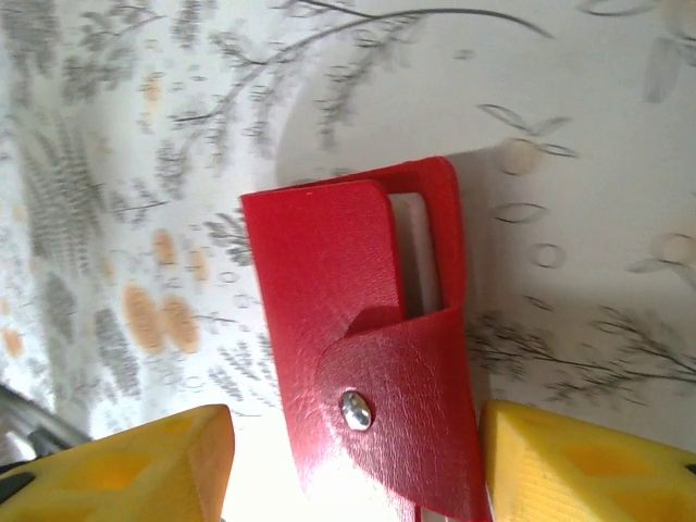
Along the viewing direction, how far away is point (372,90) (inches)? ~4.4 in.
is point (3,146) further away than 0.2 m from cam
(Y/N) Y.
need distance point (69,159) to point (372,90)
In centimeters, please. ~21.6 cm.
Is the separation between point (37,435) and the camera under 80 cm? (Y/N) Y.
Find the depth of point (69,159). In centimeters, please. ~24.4 cm.
